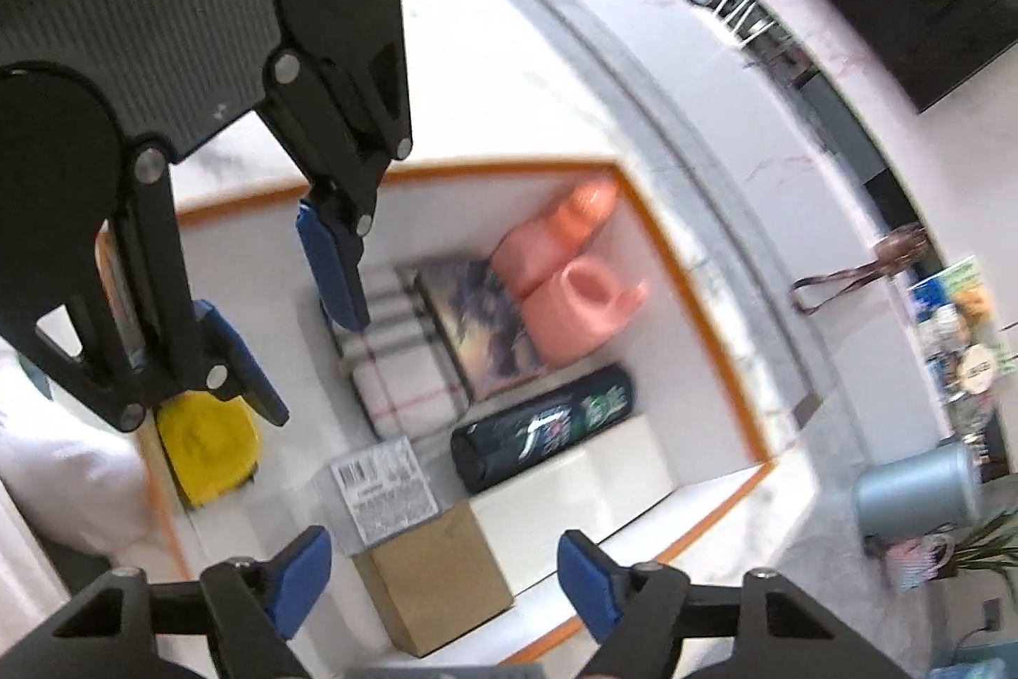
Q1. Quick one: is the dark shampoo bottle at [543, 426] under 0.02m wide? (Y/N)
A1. N.

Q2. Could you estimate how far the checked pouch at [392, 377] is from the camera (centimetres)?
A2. About 31cm from the camera.

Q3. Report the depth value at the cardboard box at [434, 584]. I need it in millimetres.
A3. Roughly 252mm.

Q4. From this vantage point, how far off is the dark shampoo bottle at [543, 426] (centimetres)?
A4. Looks like 32cm.

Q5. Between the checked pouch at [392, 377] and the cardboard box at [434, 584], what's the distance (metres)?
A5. ~0.12m

